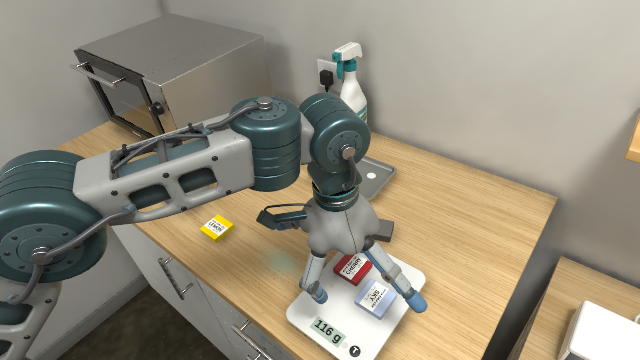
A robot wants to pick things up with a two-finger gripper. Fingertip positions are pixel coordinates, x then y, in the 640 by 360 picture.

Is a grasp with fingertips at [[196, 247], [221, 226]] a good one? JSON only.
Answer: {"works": false, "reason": "finger_hits_object"}

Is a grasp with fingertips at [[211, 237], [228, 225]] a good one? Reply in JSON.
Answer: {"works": false, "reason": "too_narrow"}

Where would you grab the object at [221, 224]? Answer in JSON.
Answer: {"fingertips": [[203, 240], [233, 221]]}

